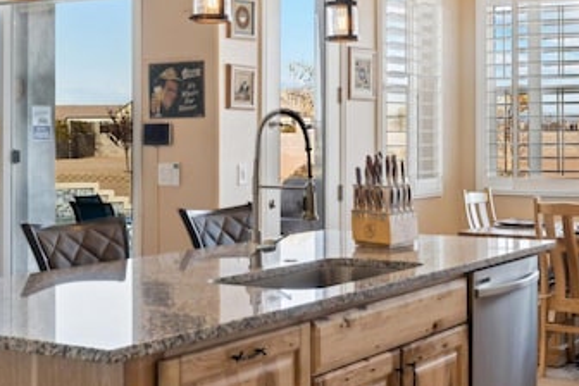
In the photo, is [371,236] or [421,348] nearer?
[421,348]

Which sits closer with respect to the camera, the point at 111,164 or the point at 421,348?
the point at 421,348

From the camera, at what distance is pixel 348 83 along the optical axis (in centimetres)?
681

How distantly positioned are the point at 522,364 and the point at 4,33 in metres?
4.18

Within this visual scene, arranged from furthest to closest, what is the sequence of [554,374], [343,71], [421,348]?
[343,71] > [554,374] > [421,348]

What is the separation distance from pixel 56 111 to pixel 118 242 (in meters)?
2.59

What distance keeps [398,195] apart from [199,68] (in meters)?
2.04

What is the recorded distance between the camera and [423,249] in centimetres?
401

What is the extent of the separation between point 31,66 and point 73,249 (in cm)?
295

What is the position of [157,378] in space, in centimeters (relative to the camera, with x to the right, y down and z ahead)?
(-30, 42, 238)

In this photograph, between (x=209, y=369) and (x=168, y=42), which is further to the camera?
(x=168, y=42)

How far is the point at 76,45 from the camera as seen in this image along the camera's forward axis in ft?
21.0

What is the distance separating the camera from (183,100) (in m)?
5.79

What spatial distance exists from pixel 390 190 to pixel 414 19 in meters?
3.81

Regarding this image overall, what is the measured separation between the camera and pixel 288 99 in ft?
20.6

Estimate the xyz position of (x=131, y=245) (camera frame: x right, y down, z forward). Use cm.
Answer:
(-92, 30, 610)

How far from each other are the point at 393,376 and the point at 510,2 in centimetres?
532

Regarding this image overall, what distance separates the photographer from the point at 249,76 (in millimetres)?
5863

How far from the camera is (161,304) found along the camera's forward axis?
2796 mm

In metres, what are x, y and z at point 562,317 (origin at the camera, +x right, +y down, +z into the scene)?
(1.61, 0.74, 6.01)

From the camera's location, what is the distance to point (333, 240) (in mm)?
4332

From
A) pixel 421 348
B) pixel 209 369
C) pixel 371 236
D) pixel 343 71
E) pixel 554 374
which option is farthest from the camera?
pixel 343 71

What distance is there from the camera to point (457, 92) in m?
8.22
